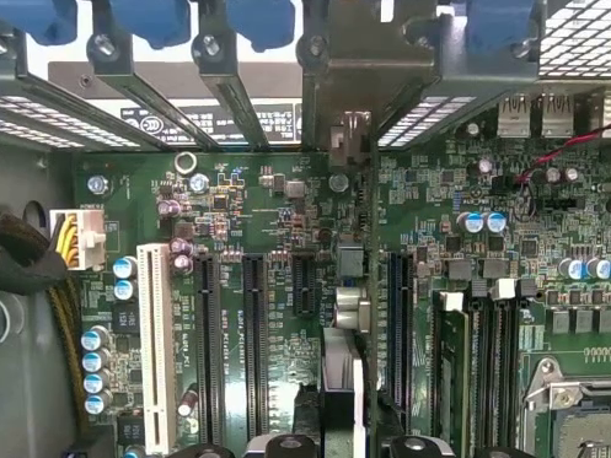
[request] Estimate, in the real 3D scene, the distance from the surface at (590,377) to the surface at (172,267). Report lengths in cm. Format: JSON
[reply] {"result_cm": 19.1}
[request] Distance between the surface at (73,11) and the surface at (180,238) please
Report lengths in cm. Format: JSON
[reply] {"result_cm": 12.2}
[request] Given the surface at (172,267) and the surface at (73,11), return the one closer to the camera. Format: JSON
[reply] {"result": "surface at (73,11)"}
[request] how far away is the surface at (137,57) from the surface at (591,107)
Report lengths in cm. Format: JSON
[reply] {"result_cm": 16.8}
[request] Measure how much further back the surface at (590,377) is relative to the surface at (137,57). Report lengths in cm. Format: JSON
[reply] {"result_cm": 11.1}
[request] depth of the surface at (591,107)
Report lengths in cm. Format: JSON
[reply] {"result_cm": 18.4}
[request] what is distance of the surface at (180,238) to the camera
Report lengths in cm. Format: JSON
[reply] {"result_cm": 20.3}
